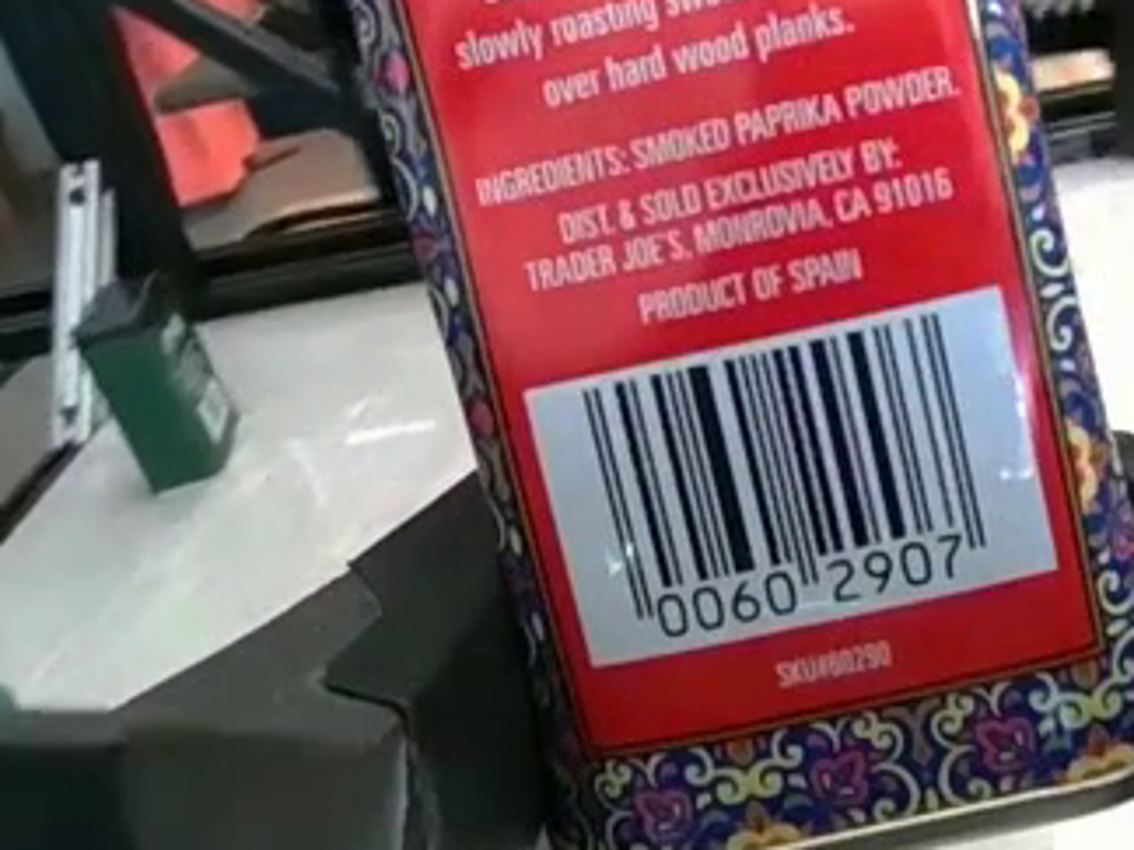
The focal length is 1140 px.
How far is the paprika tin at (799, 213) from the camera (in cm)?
7.4
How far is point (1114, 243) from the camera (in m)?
0.532
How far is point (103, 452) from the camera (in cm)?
54.1
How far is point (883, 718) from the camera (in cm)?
7.5
